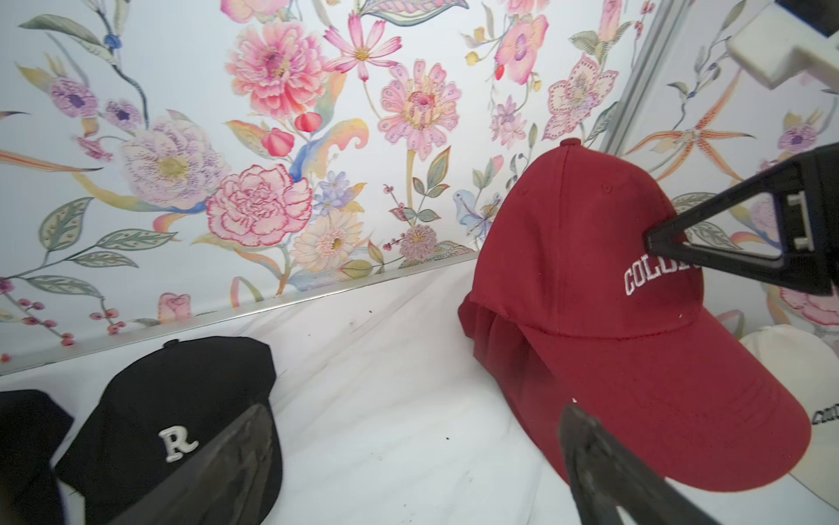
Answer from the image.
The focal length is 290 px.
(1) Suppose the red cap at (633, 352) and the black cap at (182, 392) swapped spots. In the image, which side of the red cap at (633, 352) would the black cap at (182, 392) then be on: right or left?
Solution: right
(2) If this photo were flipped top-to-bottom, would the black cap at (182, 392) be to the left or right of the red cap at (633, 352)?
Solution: left
